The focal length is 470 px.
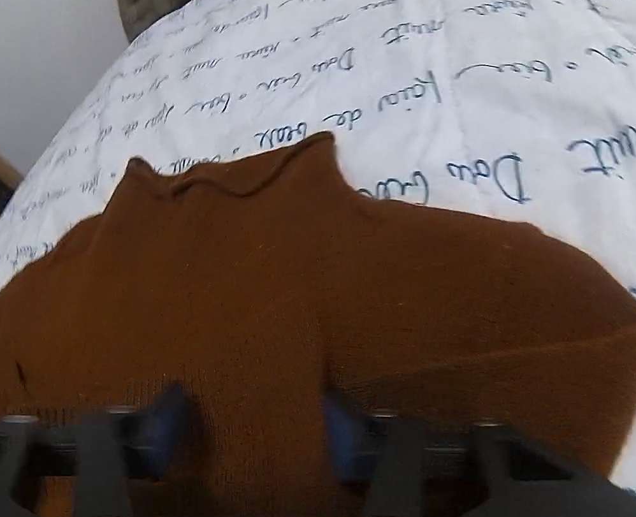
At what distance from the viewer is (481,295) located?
5.77 inches

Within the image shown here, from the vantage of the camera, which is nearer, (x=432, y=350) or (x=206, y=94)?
(x=432, y=350)

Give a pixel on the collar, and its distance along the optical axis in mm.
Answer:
(229, 178), 260 mm

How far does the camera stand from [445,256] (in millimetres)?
165

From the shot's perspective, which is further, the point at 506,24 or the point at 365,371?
the point at 506,24

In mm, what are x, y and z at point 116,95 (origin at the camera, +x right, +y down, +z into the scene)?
(-211, -179, 460)

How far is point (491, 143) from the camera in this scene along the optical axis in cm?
19.1

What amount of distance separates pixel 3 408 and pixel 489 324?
25.8 cm

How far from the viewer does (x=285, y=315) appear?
185 mm

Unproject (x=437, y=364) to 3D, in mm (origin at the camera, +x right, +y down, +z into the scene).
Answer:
(36, 31, 135)

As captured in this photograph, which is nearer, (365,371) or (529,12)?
(365,371)

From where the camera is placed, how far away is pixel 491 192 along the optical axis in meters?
0.179

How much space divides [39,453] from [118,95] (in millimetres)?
466

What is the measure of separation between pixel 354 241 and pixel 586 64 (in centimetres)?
14.2

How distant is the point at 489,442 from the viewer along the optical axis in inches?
3.32

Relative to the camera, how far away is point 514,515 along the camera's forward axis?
0.192 ft

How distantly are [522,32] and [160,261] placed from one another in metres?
0.234

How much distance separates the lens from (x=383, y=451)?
0.270ft
